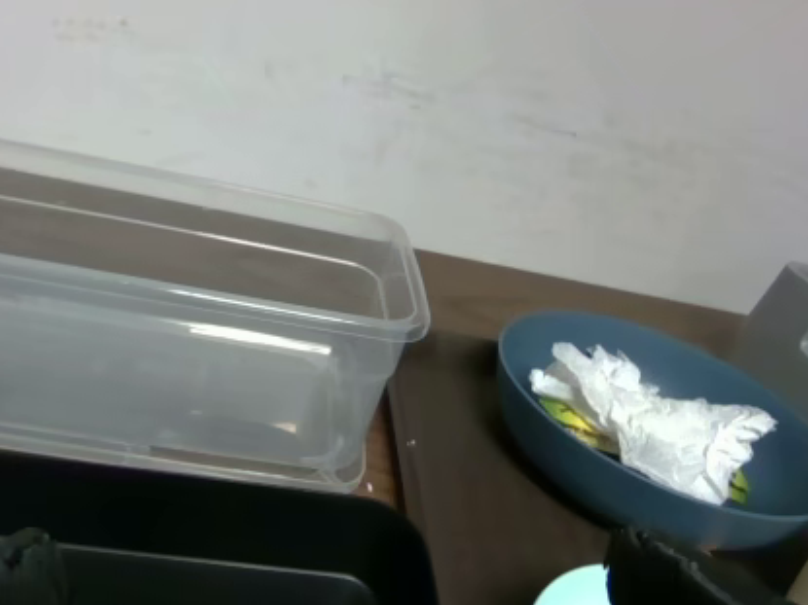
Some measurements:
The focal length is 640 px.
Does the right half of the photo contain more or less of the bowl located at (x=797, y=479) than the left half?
more
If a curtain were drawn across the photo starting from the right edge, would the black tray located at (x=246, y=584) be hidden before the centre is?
no
